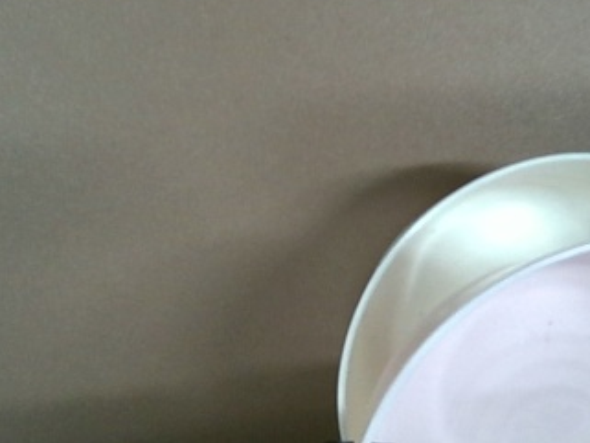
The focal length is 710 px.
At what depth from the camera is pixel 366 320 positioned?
0.195 m

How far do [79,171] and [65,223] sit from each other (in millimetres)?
14

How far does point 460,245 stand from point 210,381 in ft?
0.268

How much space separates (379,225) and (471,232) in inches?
1.05

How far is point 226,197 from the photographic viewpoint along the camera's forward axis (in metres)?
0.203

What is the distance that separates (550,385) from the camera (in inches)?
7.58

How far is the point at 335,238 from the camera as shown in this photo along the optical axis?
0.206m

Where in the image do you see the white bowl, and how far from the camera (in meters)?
[443,274], 0.196 meters

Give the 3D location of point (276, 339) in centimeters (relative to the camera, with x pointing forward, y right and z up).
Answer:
(20.9, -0.5, -3.4)

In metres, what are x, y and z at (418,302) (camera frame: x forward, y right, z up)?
(0.194, 0.034, -0.022)

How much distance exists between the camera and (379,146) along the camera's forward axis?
0.665 feet

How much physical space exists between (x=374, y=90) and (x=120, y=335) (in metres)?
0.098

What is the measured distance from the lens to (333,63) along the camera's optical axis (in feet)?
0.653

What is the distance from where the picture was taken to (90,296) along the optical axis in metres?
0.205

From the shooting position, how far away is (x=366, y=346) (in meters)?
0.193
